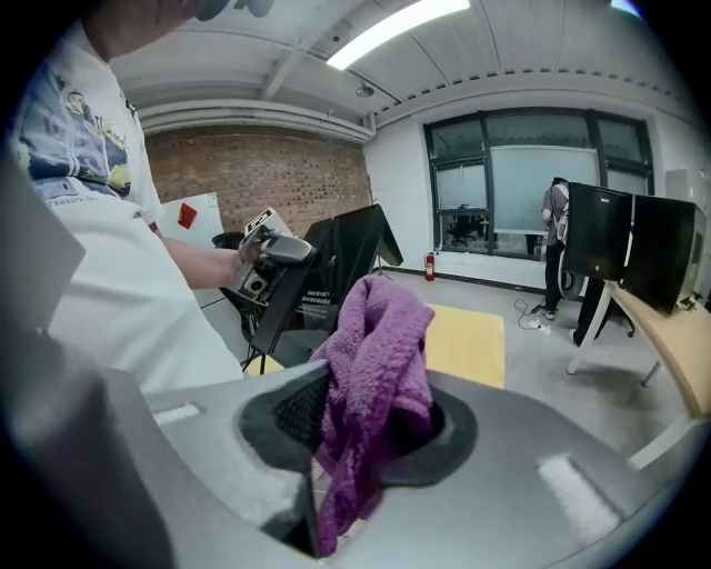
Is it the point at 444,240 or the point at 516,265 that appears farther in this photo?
the point at 444,240

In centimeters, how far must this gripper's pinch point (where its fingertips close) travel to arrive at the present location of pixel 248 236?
24.1

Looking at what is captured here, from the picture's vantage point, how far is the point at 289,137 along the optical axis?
1.66m

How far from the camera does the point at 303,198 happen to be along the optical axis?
200.6cm

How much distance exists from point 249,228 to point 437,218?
2775mm

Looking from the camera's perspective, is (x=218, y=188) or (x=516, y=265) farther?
(x=516, y=265)

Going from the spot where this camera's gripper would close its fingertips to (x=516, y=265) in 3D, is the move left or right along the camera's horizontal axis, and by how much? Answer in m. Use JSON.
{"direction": "right", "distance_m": 2.052}

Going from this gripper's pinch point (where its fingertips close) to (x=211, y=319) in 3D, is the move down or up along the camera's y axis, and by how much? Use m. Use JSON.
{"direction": "down", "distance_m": 0.233}

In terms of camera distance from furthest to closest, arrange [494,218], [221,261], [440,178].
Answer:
[440,178] → [494,218] → [221,261]

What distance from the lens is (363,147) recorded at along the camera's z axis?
2522 mm

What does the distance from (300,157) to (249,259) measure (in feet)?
7.69

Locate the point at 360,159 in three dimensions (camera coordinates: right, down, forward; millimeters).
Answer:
(8, -2113, 2538)

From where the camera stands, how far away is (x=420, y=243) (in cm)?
257.7

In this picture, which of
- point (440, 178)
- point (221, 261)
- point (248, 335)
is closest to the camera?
point (221, 261)

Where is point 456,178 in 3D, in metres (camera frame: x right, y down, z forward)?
(1.419, -1.537, 2.074)

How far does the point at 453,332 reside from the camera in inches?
17.81

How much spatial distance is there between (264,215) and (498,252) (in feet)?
9.19

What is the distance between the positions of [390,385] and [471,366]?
1.276 feet

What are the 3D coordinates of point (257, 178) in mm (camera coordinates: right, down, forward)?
(-1151, -1163, 1548)

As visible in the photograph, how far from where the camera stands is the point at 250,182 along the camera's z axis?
59.38 inches

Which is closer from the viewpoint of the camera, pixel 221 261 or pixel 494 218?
pixel 221 261

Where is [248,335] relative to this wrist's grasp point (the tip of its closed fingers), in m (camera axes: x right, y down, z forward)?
(-0.719, 0.291, 0.851)

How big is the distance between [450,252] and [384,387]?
9.322 feet

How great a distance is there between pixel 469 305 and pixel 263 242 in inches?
81.08

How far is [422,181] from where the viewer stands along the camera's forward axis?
2.19 meters

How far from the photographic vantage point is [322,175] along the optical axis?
6.950ft

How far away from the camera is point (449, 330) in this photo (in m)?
0.47
